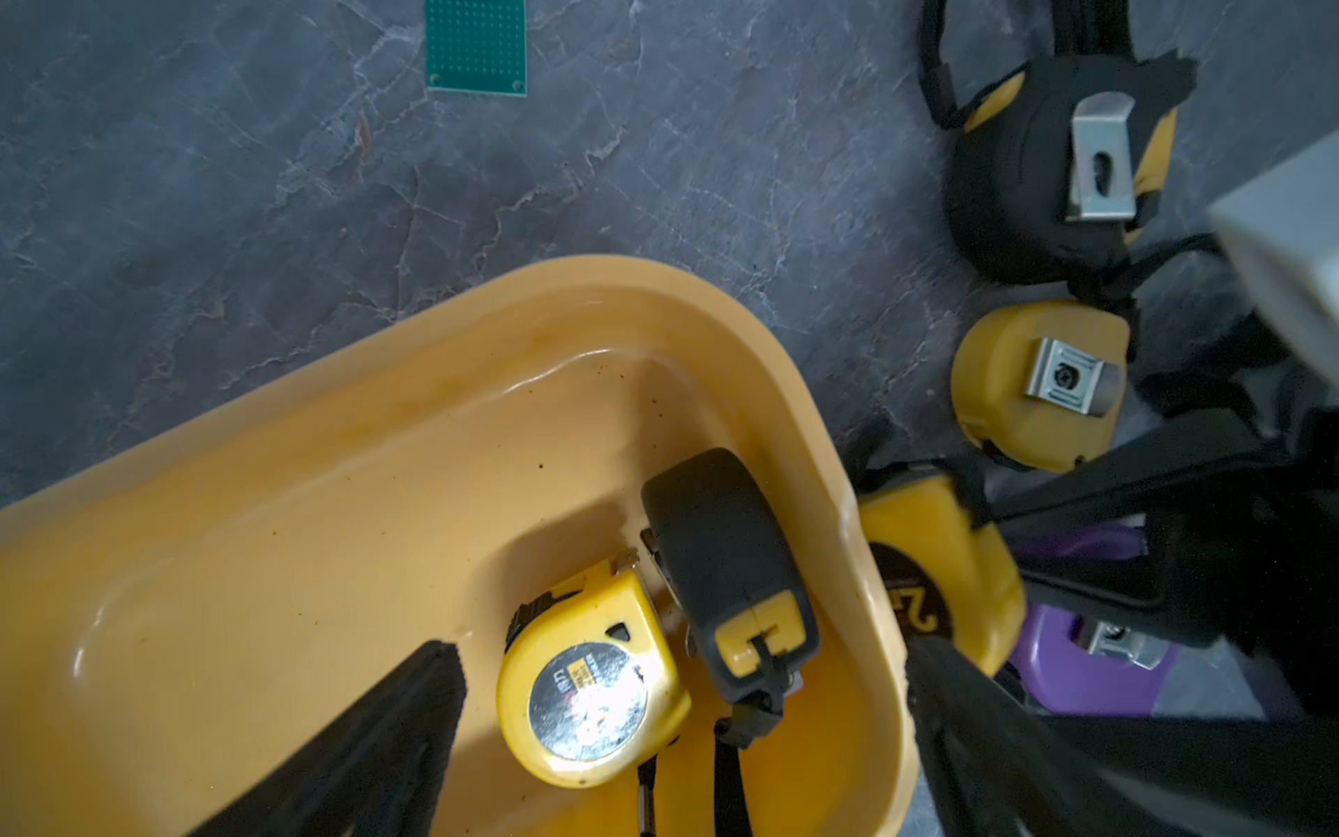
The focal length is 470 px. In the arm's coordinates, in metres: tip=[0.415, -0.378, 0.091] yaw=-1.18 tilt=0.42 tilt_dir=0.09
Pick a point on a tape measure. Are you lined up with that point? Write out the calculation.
Tape measure: at (949, 535)
Going straight down, the gripper lands at: (653, 579)
Gap right in the image ≈ 0.083 m
Gap up in the image ≈ 0.013 m
Image right, in the arm's axes = (cos(yaw), sin(yaw)) = (cos(-1.18), sin(-1.18)) = (0.381, -0.925)
Image up, in the arm's axes = (-sin(yaw), cos(yaw)) = (0.925, 0.381)
Move = gap right × image right + gap up × image up = 0.083 × (0.381, -0.925) + 0.013 × (0.925, 0.381) = (0.044, -0.072) m
Goal = tip + move = (0.415, -0.378) + (0.044, -0.072) = (0.459, -0.450) m
Distance to move = √(0.044² + (-0.072)²) = 0.084 m
Lined up (within 0.02 m)? 0.084 ≥ 0.02, so no
